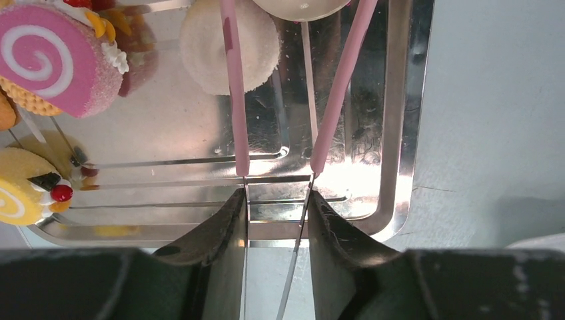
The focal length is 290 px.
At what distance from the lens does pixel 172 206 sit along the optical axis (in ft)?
0.839

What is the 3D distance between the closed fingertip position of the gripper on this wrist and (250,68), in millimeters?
69

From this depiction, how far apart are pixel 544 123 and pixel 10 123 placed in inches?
14.91

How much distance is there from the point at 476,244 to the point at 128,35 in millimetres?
309

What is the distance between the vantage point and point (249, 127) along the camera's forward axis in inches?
8.05

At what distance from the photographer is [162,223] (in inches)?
10.56

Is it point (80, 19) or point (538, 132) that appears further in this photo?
point (538, 132)

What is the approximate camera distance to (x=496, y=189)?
21.1 centimetres

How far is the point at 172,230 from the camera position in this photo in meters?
0.268

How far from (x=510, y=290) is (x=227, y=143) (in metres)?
0.196

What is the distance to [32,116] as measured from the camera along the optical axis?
21.8 cm

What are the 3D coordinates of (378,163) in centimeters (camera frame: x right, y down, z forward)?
(6.8, 0.2, 20.9)

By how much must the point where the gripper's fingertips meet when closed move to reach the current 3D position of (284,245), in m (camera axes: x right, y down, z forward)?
(0.003, 0.059, 0.111)

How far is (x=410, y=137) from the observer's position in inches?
7.32

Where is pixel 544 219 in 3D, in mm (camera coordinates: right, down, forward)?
(202, 45, 221)

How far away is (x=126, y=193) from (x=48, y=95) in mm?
118

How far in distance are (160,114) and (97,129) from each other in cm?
5.6

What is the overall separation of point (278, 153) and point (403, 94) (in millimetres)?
93

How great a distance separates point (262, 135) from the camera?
207 millimetres

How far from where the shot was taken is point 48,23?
0.475ft

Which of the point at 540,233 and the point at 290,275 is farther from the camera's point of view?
the point at 290,275

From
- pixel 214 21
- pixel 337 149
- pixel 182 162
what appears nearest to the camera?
pixel 214 21

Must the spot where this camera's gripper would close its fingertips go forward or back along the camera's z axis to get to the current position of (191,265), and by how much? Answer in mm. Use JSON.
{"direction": "back", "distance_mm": 87}

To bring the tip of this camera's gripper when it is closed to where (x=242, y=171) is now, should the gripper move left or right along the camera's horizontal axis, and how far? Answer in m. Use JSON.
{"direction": "left", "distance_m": 0.021}

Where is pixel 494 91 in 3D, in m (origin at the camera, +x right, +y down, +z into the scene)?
(0.129, -0.043, 0.174)

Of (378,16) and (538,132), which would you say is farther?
(538,132)

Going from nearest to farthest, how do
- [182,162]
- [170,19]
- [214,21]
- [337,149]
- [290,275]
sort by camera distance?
[214,21]
[170,19]
[337,149]
[182,162]
[290,275]
